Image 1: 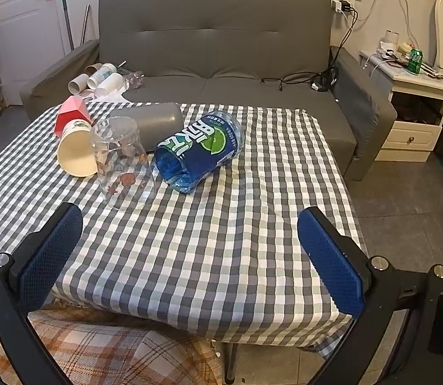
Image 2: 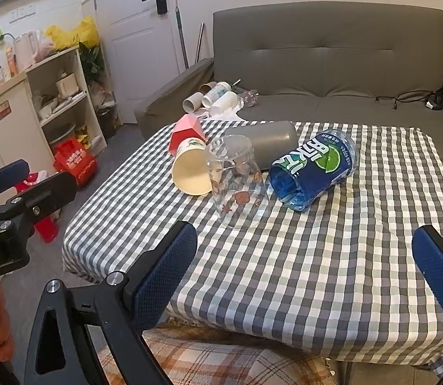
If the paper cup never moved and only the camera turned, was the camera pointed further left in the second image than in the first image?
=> Yes.
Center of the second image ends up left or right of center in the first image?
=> Left.
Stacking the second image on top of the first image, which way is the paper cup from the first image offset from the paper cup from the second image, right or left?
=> Left.
